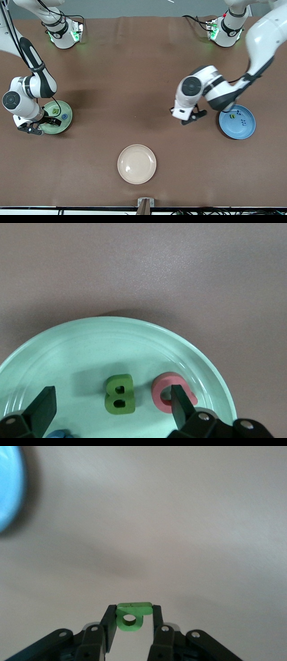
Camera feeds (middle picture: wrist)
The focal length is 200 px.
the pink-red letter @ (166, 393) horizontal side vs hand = right
